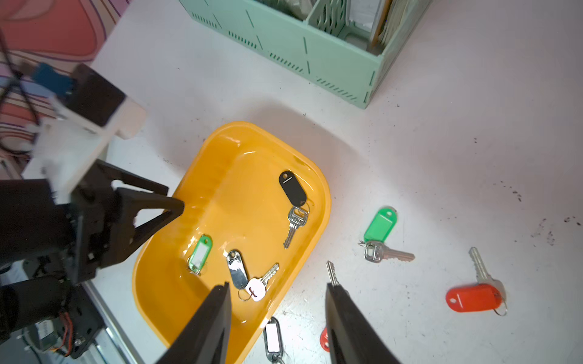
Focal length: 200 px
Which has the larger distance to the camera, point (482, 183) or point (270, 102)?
point (270, 102)
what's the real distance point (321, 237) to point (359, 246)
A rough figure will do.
46 millimeters
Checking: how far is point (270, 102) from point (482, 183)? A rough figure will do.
273 millimeters
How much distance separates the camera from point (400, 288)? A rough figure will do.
234 millimeters
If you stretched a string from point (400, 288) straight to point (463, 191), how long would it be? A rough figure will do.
125 millimeters
